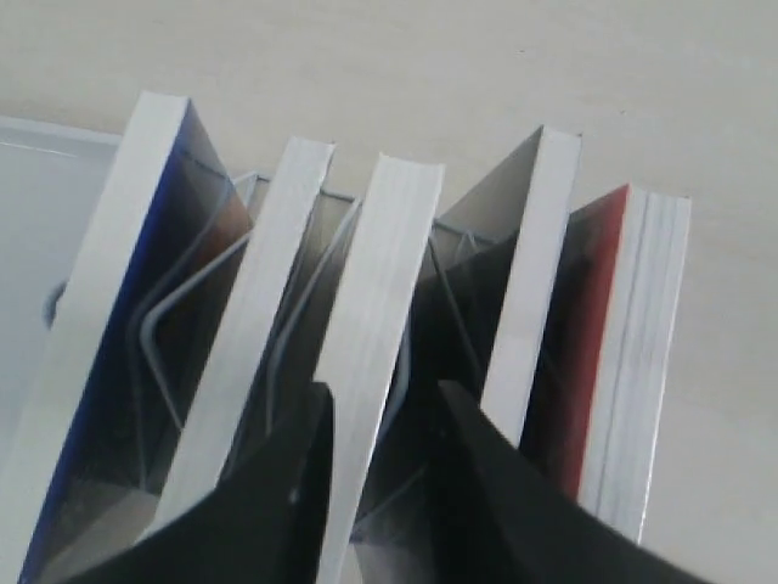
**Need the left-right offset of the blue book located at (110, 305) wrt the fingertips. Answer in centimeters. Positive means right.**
-6.4

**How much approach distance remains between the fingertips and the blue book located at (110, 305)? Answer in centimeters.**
2.9

